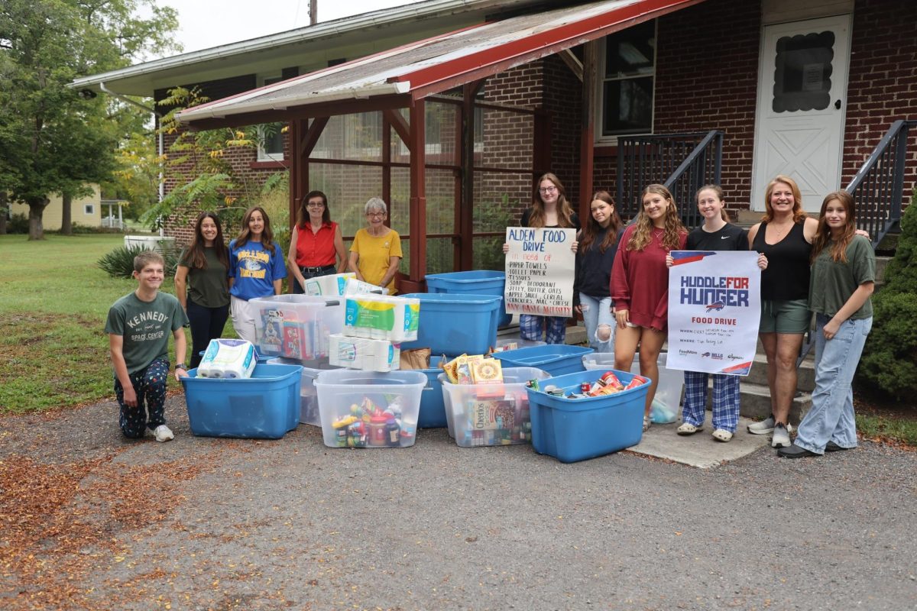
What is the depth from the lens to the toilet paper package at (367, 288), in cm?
637.5
